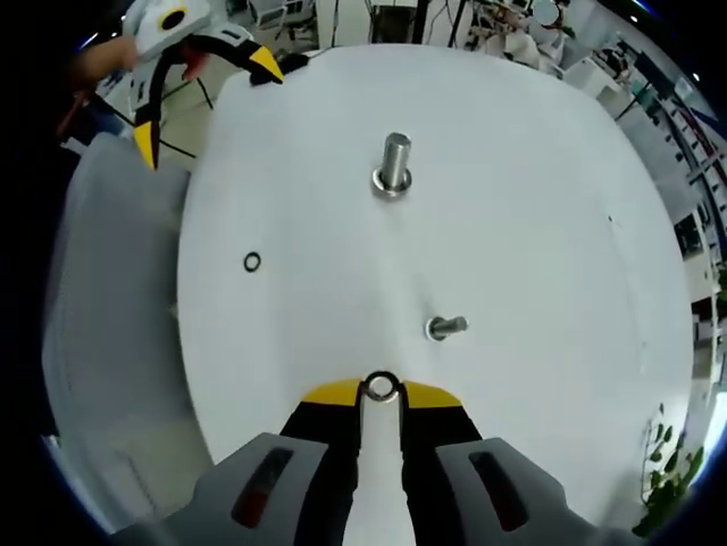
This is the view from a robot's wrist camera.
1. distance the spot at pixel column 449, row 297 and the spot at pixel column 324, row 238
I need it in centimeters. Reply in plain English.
I get 11.8 cm.
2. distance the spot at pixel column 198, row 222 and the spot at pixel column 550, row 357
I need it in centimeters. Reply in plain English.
I get 39.3 cm.
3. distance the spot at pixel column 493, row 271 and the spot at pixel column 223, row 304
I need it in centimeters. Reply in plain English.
I get 24.8 cm.
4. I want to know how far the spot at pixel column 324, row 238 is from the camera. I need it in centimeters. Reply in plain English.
The spot at pixel column 324, row 238 sits about 20.6 cm away.
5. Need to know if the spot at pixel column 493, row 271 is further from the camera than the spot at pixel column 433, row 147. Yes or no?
no
